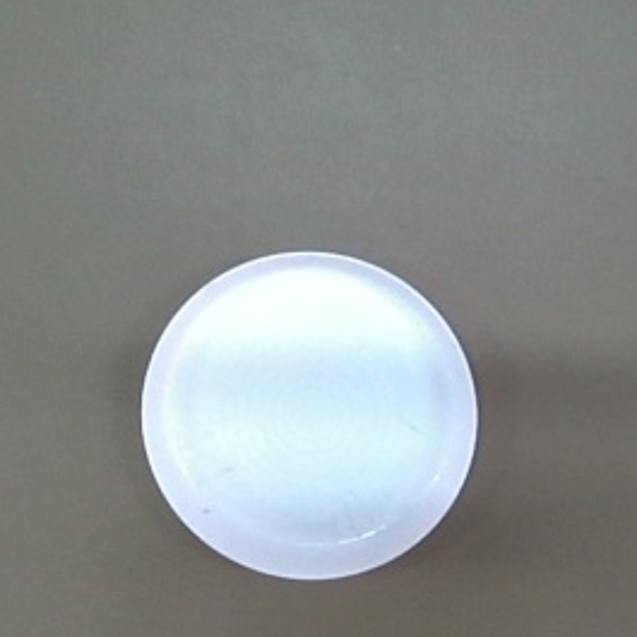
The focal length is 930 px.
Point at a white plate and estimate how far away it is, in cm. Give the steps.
Pixel: (311, 409)
Endpoints: (143, 415), (477, 415)
Size in pixels = 477 − 143 = 334 px
True size ≈ 18.5 cm
Distance from the camera = focal length × true size / size in pixels = 930 × 18.5 / 334 = 51.5 cm
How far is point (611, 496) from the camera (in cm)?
53.9
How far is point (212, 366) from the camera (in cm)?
52.1
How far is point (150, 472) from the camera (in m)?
0.540
